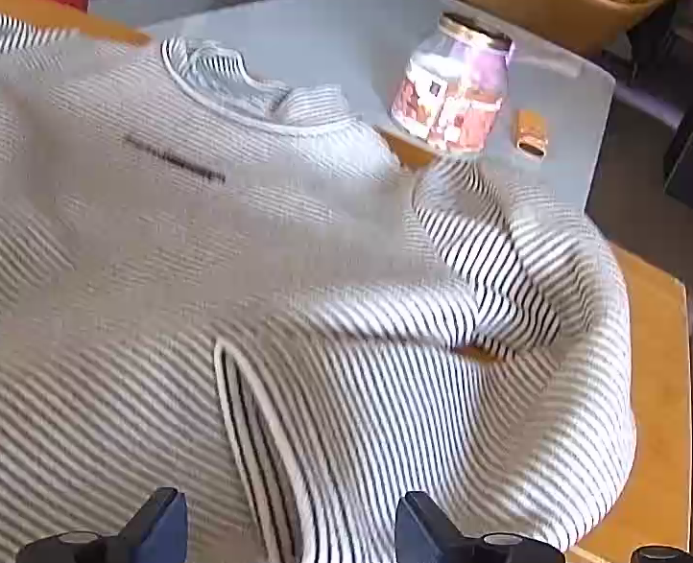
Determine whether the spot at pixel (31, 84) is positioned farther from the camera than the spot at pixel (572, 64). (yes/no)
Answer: no
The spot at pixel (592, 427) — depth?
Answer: 23.5 cm
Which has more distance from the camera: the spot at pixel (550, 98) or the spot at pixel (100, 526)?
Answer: the spot at pixel (550, 98)
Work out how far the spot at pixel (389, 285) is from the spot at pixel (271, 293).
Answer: 4.5 cm
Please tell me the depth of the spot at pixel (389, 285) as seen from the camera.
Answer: 27.0 cm
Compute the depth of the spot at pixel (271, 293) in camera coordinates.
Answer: 25.9 cm
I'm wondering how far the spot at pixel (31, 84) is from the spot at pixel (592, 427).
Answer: 32.0 cm
